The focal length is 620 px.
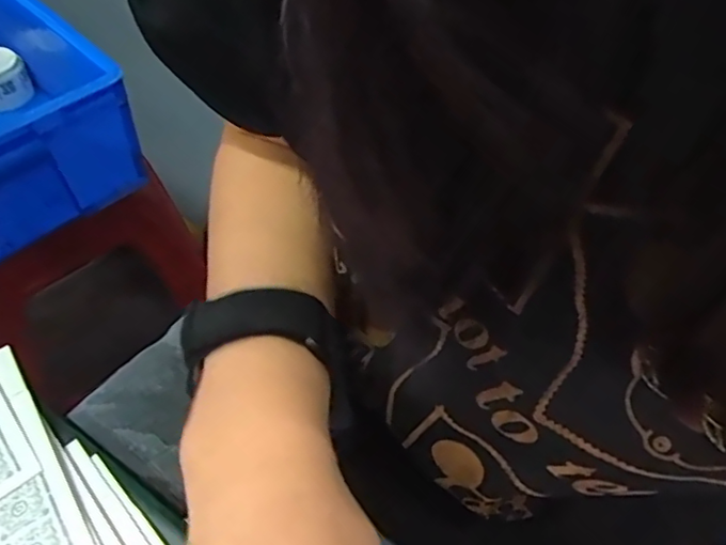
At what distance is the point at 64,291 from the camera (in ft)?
3.666

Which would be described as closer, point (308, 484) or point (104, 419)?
point (308, 484)

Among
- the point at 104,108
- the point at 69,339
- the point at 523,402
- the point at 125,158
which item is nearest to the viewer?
the point at 523,402

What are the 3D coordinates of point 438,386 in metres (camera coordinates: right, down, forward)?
(0.028, 0.043, 0.236)

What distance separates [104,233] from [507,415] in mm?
677

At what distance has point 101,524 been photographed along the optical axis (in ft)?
0.710

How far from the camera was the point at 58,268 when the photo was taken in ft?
2.550

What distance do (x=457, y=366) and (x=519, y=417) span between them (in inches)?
1.39

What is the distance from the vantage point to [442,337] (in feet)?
0.802

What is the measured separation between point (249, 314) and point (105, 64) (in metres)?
0.829

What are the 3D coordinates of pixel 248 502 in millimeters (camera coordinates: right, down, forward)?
(-32, 65, 175)

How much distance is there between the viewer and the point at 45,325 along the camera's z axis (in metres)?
1.145

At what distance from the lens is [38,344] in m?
1.166

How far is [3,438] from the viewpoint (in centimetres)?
23.2

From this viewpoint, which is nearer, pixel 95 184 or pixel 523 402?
pixel 523 402

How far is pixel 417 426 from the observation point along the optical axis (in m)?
0.246

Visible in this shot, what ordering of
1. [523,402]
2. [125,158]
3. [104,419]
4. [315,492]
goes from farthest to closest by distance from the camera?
[125,158] > [104,419] > [523,402] > [315,492]

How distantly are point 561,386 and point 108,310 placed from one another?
1.209 m

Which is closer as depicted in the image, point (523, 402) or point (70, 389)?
point (523, 402)

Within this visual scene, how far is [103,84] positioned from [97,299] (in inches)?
27.88

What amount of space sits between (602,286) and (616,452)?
0.164 feet

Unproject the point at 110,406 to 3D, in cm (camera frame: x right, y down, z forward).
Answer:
(-16.4, 8.7, 40.2)

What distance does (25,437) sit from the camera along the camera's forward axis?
23.5 centimetres
